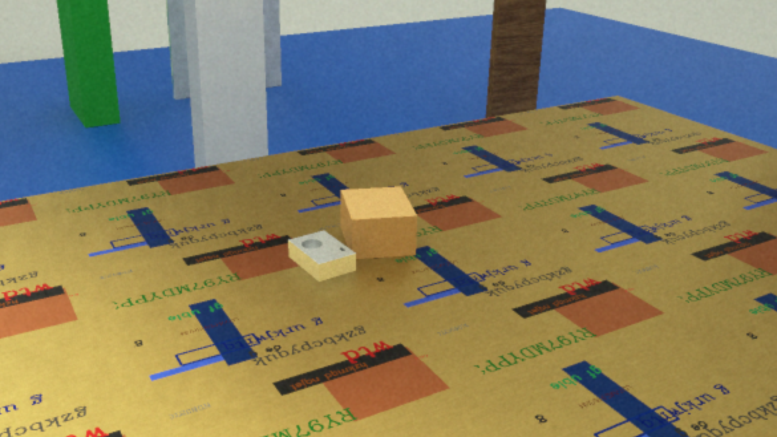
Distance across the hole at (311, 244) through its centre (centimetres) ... 2.6 cm
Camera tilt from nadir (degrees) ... 65 degrees
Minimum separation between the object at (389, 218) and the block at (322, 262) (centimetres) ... 1.0 cm
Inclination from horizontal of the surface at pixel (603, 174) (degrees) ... 0 degrees
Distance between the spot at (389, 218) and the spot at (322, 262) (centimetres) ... 10.4 cm
